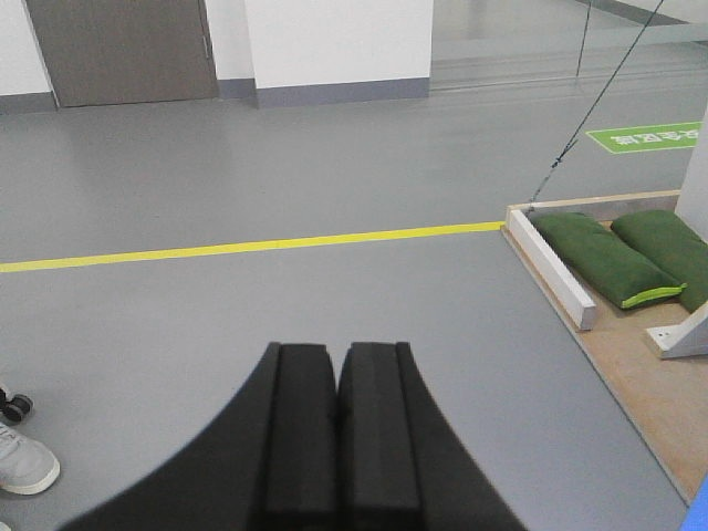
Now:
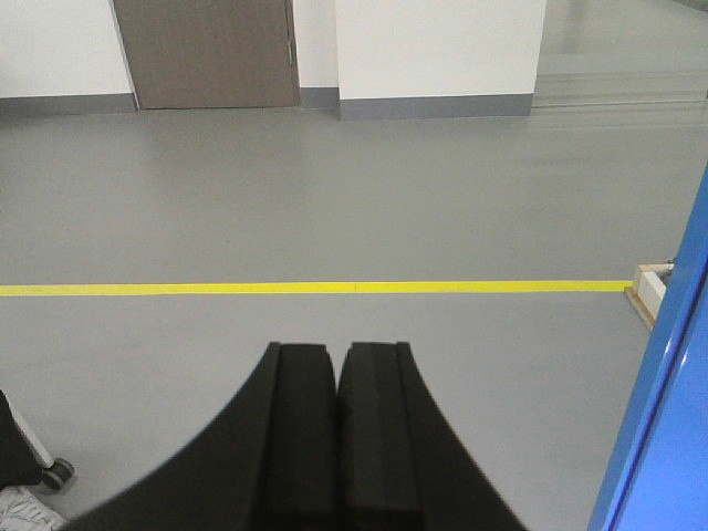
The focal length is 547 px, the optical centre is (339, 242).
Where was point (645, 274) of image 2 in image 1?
[513, 212]
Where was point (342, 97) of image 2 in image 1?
[258, 87]
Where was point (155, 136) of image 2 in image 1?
[78, 132]
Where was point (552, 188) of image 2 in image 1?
[446, 155]
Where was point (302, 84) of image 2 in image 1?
[220, 77]
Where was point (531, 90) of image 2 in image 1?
[427, 74]
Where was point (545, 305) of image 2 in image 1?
[438, 244]
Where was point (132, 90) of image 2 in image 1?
[51, 89]
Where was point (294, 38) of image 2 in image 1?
[209, 33]
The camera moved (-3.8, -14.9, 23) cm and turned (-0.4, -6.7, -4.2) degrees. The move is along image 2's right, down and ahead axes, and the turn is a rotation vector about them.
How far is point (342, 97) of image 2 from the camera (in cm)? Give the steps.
In image 1: (258, 87)
Lens distortion: small
Corrected for the turn = (258, 87) rotated by (0.4, 6.7, 4.2) degrees = (334, 81)
Disparity in y = 81 − 97 = -16 px
Pixels from centre = 81 − 242 = -161 px
Depth = (focal length × move down − pixels from centre × move ahead) ÷ disparity = (547 × (-14.9) − (-161) × 23) ÷ (-16) = (-8150.3 − (-3703)) ÷ (-16) = -4447.3 ÷ (-16) = 278.0 cm
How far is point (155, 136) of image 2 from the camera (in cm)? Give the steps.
In image 1: (78, 132)
Lens distortion: small
Corrected for the turn = (78, 132) rotated by (0.4, 6.7, 4.2) degrees = (161, 117)
Disparity in y = 117 − 136 = -19 px
Pixels from centre = 117 − 242 = -125 px
Depth = (focal length × move down − pixels from centre × move ahead) ÷ disparity = (547 × (-14.9) − (-125) × 23) ÷ (-19) = (-8150.3 − (-2875)) ÷ (-19) = -5275.3 ÷ (-19) = 277.6 cm
